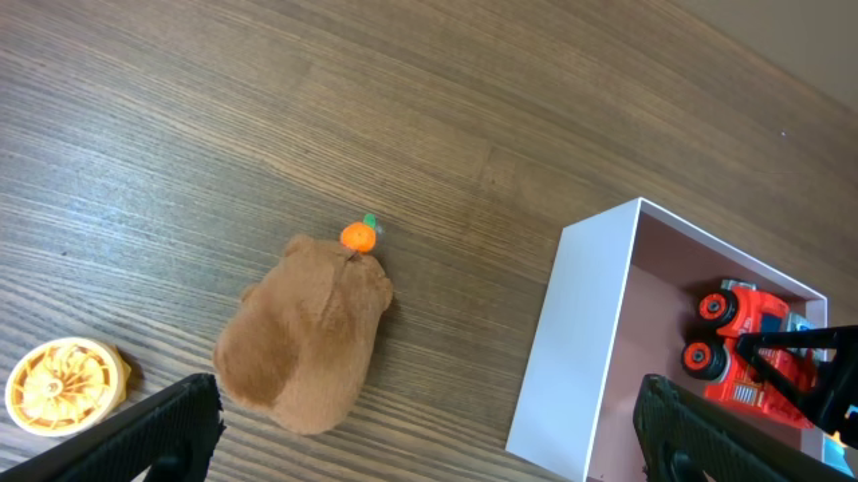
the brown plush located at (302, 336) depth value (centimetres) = 22.1
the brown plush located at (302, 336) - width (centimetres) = 7.8
